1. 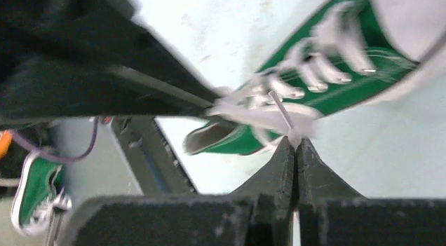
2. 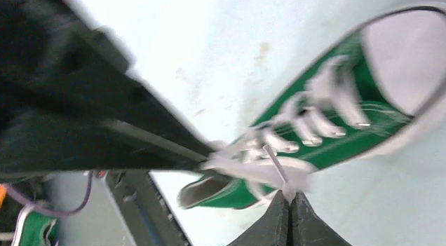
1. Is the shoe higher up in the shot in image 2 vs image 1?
no
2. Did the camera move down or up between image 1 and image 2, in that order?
up
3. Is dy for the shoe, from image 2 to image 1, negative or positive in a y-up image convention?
positive
